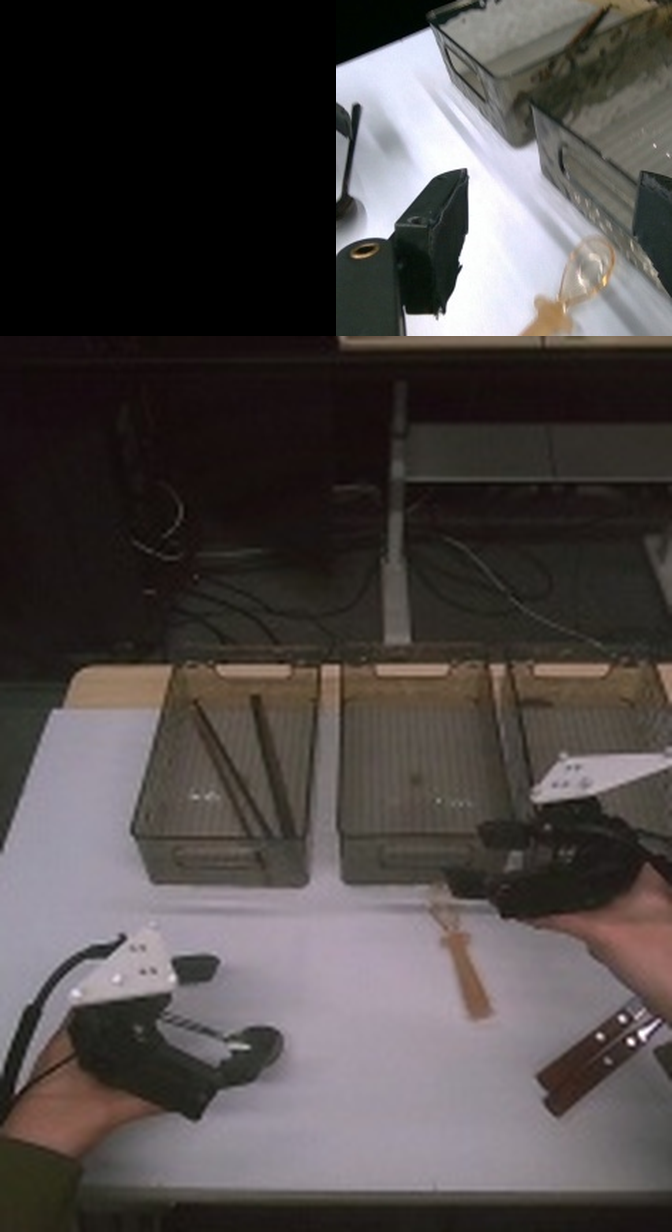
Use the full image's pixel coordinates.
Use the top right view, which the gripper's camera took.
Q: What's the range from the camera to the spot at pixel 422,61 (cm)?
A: 41.6
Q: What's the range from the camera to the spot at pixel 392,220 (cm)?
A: 25.8
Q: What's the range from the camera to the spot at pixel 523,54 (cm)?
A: 37.9
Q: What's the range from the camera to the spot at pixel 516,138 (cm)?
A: 27.4
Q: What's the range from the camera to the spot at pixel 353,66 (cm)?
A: 44.1
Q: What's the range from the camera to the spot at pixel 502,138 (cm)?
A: 29.5
